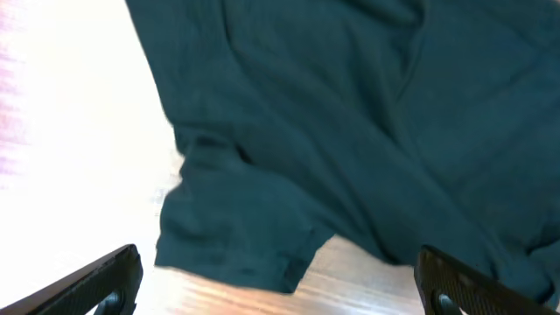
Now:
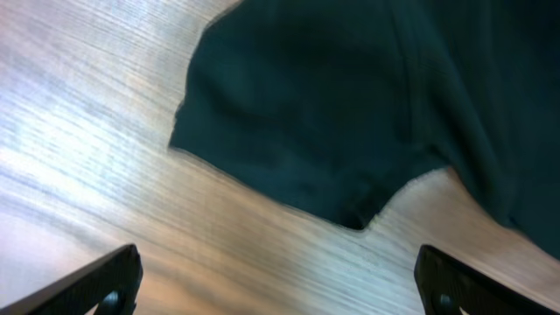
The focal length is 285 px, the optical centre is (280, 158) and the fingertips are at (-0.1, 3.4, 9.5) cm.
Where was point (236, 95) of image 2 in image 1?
[189, 227]
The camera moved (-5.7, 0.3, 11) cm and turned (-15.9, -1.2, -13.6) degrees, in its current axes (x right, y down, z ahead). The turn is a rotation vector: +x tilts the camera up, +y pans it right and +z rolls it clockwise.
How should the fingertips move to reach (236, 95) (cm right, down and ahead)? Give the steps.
Same point in image 1: (189, 227)
Lens distortion: small
Without the rotation = (189, 227) rotated by (15.9, 1.2, 13.6) degrees = (193, 125)
Parallax in x = 193 - 236 = -43 px
Pixels from centre = 193 - 280 = -87 px
Depth = (focal length × move right - pixels from centre × move ahead) / parallax = (285 × (-5.7) - (-87) × 11) / (-43) = (-1624.5 - (-957)) / (-43) = -667.5 / (-43) = 15.5 cm
Right of the camera = (x - centre x) × depth / focal length = (236 - 280) × 15.5 / 285 = -2.4 cm
Down from the camera = (y - centre y) × depth / focal length = (95 - 158) × 15.5 / 285 = -3.4 cm
From the fingertips = (right, down, depth) - fingertips = (-2.4, -3.4, 15.5) - (-0.1, 3.4, 9.5) = (-2.3, -6.8, 6.0) cm
Is that point where the fingertips would close? no
